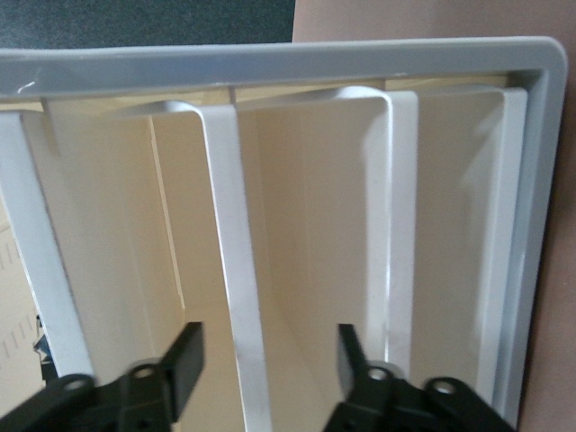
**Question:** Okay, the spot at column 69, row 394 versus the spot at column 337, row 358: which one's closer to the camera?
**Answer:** The spot at column 69, row 394

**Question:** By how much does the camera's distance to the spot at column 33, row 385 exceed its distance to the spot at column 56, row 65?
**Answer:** ~13.0 cm

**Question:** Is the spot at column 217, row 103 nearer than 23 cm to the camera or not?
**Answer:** Yes

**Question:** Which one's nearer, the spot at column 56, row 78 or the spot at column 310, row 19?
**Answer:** The spot at column 56, row 78

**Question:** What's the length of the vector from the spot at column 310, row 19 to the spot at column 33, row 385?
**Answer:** ~49.2 cm

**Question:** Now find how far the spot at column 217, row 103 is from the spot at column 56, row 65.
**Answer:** ~5.0 cm

